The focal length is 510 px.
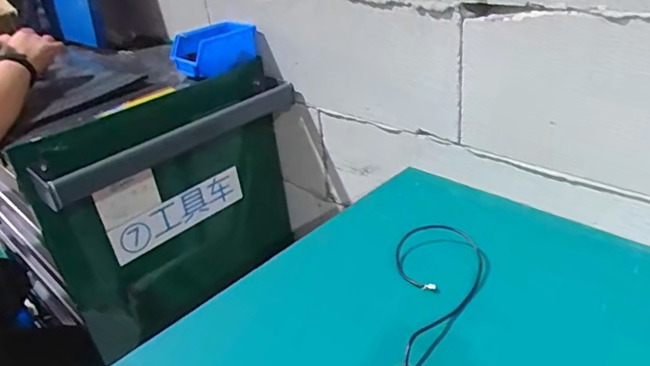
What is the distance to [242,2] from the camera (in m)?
0.902

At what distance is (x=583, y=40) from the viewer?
21.45 inches

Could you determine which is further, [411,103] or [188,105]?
[188,105]

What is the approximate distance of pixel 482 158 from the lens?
72.1 centimetres

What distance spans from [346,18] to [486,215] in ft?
1.161

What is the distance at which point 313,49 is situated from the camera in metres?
0.843

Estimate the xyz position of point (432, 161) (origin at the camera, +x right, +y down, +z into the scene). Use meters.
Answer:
(0.165, -0.033, 0.784)

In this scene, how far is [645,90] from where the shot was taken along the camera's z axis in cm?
53.0

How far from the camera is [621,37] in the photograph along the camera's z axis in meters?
0.519

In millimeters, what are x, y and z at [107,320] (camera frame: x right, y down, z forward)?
(-553, 347, 1288)

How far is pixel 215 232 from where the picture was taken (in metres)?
1.325

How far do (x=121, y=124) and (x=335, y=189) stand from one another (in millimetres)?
405

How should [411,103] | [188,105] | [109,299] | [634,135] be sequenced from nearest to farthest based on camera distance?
[634,135] < [411,103] < [188,105] < [109,299]

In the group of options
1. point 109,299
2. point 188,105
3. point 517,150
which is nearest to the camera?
point 517,150

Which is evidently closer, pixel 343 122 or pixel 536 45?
pixel 536 45

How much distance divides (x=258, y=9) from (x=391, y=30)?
0.894 feet

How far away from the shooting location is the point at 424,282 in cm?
57.7

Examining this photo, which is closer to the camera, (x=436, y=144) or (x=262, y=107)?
(x=436, y=144)

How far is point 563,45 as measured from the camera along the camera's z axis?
1.847ft

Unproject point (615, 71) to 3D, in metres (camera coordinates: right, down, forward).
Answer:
(0.308, -0.118, 0.538)

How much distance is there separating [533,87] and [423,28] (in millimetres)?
165

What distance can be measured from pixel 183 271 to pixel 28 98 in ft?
2.304

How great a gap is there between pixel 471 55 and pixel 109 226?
23.95 inches
